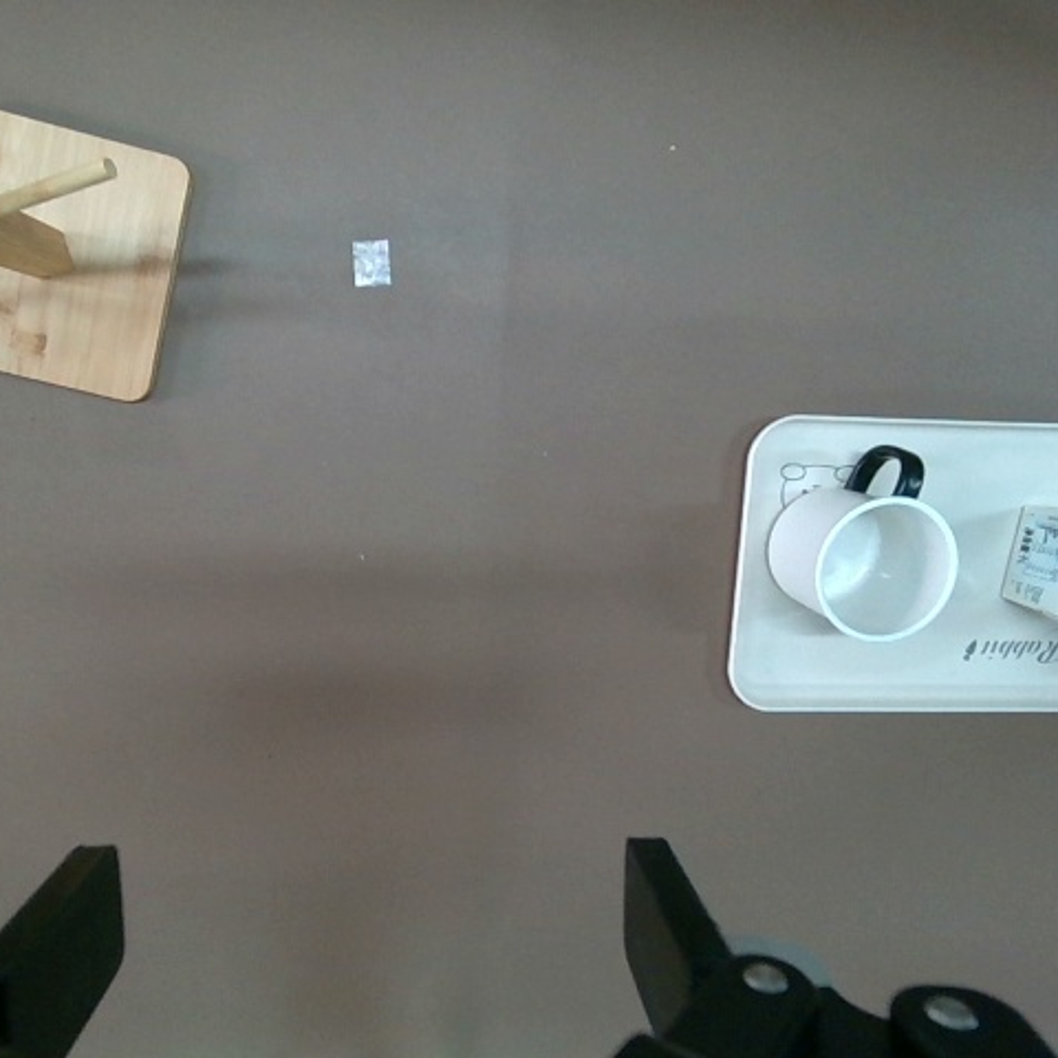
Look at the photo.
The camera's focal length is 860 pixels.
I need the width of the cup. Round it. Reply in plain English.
I'd say 0.10 m.

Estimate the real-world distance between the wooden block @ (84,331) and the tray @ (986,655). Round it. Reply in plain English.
My estimate is 0.70 m.

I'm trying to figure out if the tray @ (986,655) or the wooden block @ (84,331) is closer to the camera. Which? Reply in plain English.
Pretty sure it's the wooden block.

